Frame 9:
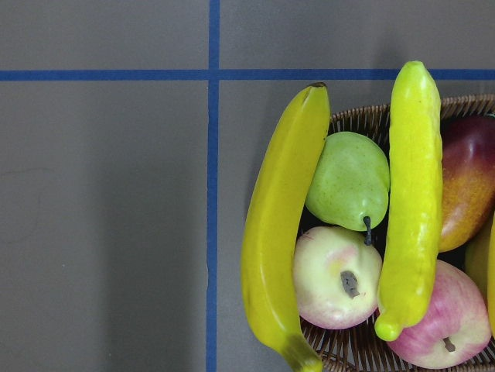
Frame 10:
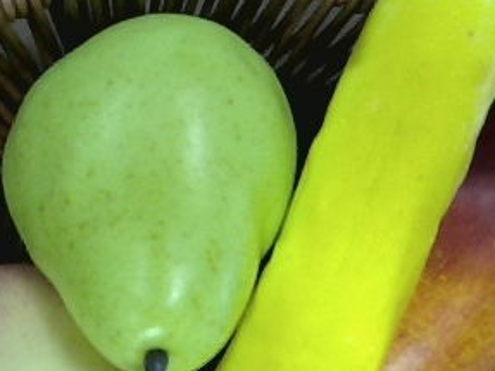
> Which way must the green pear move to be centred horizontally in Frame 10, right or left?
right
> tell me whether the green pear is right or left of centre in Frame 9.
right
